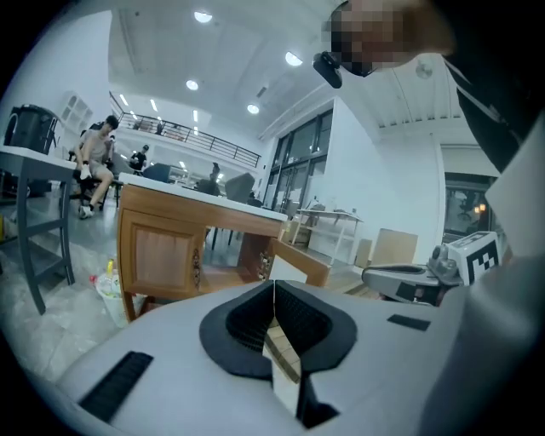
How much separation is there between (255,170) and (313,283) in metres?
6.955

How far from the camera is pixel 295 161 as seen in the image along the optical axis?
14.713 feet

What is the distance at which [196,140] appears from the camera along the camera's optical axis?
16.417 ft

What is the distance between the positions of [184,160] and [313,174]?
561.1 centimetres

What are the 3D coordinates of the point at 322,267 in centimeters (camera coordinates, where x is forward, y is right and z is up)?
(32.6, 13.6, -14.0)

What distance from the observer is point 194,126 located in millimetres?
4741

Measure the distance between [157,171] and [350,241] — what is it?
10.485 ft

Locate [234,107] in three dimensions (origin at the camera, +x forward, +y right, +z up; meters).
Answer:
(4.648, -1.713, 4.941)

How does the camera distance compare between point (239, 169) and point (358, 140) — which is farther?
point (239, 169)

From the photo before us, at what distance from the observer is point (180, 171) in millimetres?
4885

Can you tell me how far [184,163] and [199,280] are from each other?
6549mm

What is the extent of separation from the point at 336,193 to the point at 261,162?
4.903 meters

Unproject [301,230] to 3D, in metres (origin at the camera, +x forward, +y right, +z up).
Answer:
(2.664, 0.600, -0.286)

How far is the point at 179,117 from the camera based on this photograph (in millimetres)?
4193

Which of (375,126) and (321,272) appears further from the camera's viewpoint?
(375,126)

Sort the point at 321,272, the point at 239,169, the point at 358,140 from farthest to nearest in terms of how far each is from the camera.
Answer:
the point at 239,169 > the point at 358,140 > the point at 321,272

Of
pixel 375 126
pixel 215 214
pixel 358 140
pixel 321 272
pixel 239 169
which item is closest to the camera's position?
pixel 321 272

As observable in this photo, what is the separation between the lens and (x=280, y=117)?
470.4cm

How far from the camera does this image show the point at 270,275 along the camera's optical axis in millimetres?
506

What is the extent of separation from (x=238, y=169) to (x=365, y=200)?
5.892 m

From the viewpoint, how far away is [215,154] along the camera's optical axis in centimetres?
559.4

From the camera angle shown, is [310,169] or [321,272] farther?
[310,169]

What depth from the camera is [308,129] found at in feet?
14.356
